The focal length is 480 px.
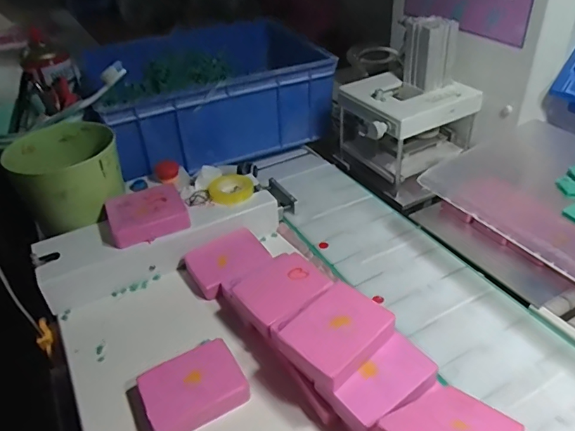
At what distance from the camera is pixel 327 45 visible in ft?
4.251

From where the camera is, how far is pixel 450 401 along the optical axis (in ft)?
1.075

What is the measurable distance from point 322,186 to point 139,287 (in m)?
0.258

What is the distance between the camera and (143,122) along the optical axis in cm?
61.7

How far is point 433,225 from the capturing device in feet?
1.890

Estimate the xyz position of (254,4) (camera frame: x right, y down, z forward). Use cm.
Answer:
(-8.4, -53.4, 121.7)

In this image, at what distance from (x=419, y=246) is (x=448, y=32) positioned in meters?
0.263

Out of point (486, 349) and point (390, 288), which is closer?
point (486, 349)

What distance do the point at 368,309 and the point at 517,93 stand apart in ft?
1.146

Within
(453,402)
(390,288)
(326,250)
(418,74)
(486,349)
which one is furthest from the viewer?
(418,74)

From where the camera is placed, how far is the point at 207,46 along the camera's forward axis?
842mm

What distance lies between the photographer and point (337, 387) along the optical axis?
1.147 feet

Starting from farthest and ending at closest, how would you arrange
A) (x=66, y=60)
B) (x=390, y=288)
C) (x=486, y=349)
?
(x=66, y=60), (x=390, y=288), (x=486, y=349)

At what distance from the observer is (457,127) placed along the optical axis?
2.141 ft

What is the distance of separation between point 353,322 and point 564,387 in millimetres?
173

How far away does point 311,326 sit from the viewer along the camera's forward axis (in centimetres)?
37.6

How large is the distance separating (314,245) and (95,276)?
228 millimetres

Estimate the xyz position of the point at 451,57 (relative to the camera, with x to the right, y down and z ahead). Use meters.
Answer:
(0.204, -0.197, 0.598)

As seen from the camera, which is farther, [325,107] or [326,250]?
[325,107]

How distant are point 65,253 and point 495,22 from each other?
1.778ft

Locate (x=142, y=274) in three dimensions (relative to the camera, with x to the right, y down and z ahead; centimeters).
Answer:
(-15.1, 6.1, 50.1)

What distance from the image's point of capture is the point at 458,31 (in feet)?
1.907
